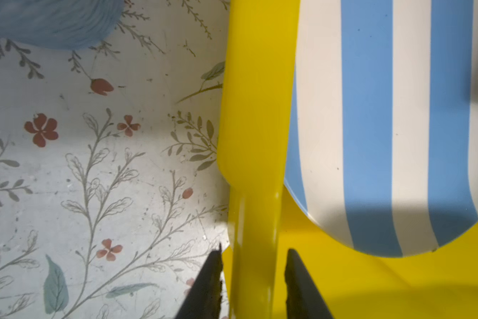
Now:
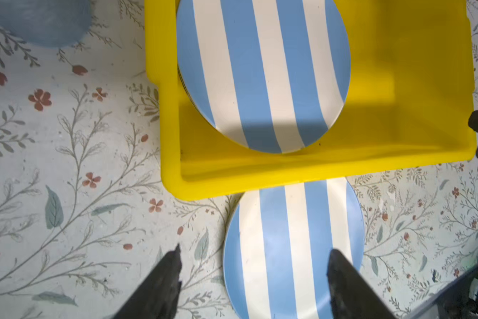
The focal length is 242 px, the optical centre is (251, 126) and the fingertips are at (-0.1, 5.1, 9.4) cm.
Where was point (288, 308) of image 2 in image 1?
out of view
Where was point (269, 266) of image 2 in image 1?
out of view
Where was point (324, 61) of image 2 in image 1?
out of view
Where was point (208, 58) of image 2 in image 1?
[307, 87]
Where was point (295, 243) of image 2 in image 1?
out of view
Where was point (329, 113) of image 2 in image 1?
out of view
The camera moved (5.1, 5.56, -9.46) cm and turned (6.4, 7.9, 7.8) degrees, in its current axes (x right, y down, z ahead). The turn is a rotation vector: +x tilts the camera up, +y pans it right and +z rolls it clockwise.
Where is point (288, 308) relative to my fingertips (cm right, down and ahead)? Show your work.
Match in image 1: out of view, so can't triangulate
Estimated depth ≈ 29.0 cm
Right of the camera ≈ 4.5 cm
Down from the camera ≈ 20.4 cm
Offset = (right, down, depth) - fingertips = (4.5, 20.4, 29.0) - (-0.1, 5.1, 9.4) = (4.6, 15.3, 19.6) cm
If I closed now, would that point be between the fingertips? no
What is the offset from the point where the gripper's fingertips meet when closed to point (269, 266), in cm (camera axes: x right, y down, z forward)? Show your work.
Match in image 1: out of view, so can't triangulate
Estimated depth ≈ 28.2 cm
Right of the camera ≈ 2.2 cm
Down from the camera ≈ 15.4 cm
Offset = (right, down, depth) - fingertips = (2.2, 15.4, 28.2) - (-0.1, 5.1, 9.4) = (2.3, 10.3, 18.8) cm
If I closed now, would that point be between the fingertips? no
